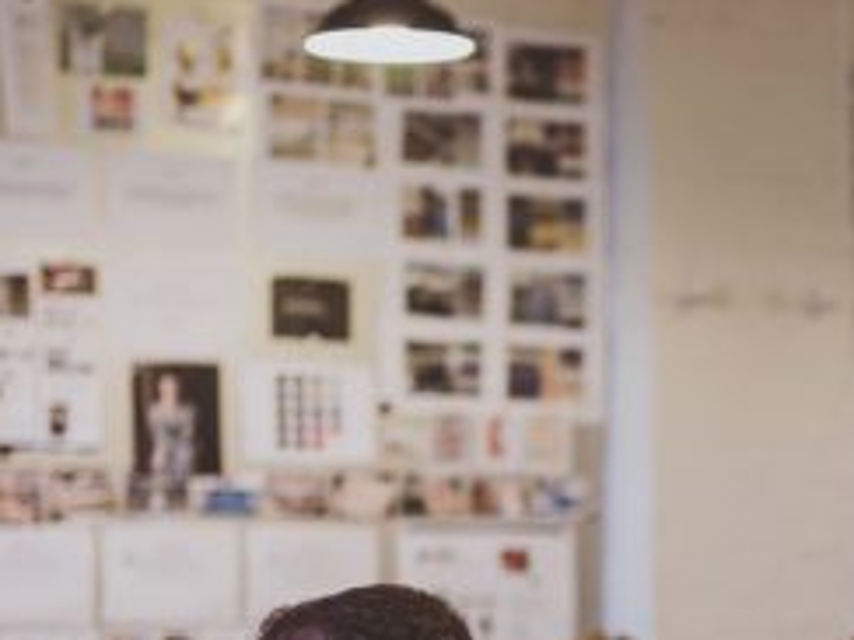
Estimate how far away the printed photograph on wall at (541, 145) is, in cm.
674.2
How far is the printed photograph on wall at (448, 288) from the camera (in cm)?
661.7
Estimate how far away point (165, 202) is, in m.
6.348
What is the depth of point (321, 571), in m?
6.453
